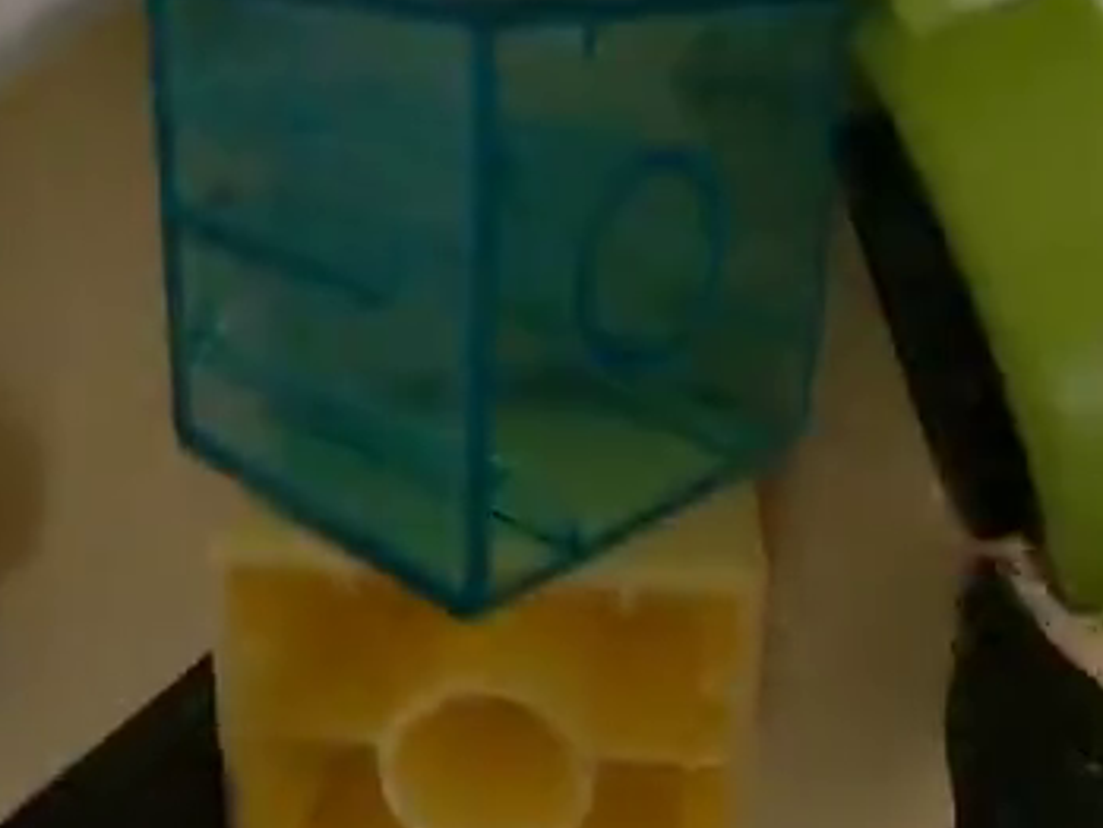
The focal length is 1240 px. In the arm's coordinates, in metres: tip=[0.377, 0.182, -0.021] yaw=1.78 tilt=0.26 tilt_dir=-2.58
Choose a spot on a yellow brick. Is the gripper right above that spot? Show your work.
Yellow brick: at (491, 788)
Where the gripper would land: (624, 681)
Offset right in the image: about -0.006 m
Offset up in the image: about 0.005 m, after correcting for the viewing angle (in raw pixels, the point is below the landing spot)
Image right, in the arm's axes = (cos(yaw), sin(yaw)) = (cos(1.78), sin(1.78)) = (-0.208, 0.978)
Image up, in the arm's axes = (-sin(yaw), cos(yaw)) = (-0.978, -0.208)
Move = offset right * image right + offset up * image up = -0.006 * (-0.208, 0.978) + 0.005 * (-0.978, -0.208) = (-0.004, -0.007) m
New position = tip + move = (0.377, 0.182) + (-0.004, -0.007) = (0.373, 0.175) m
Distance to move = sqrt((-0.004)^2 + (-0.007)^2) = 0.008 m
Lined up (within 0.02 m)? 0.008 < 0.02, so yes
